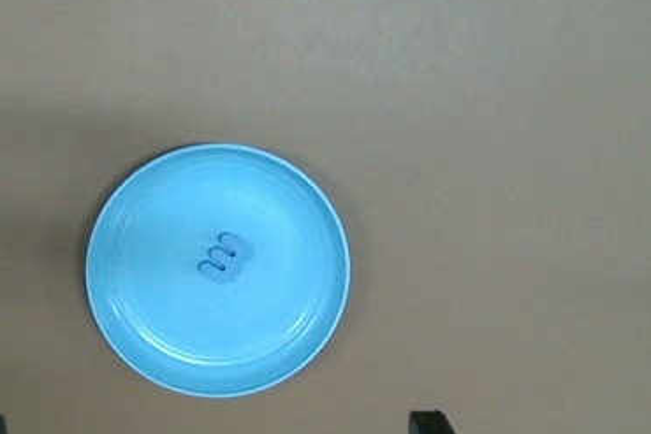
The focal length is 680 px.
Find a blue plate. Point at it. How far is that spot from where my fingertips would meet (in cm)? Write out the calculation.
Where the fingertips would meet: at (210, 422), depth ≈ 16.4 cm
Blue plate: at (219, 252), depth ≈ 52.2 cm
Ahead = object depth - fingertip depth = 52.2 - 16.4 = 35.8 cm
Right of the fingertips ≈ -1.7 cm
Down from the fingertips ≈ -0.1 cm
Total distance = √(ahead² + right² + down²) = √(35.8² + (-1.7)² + (-0.1)²) = 35.8 cm
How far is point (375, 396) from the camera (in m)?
0.557
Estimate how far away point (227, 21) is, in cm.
50.2
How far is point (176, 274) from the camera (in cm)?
52.5
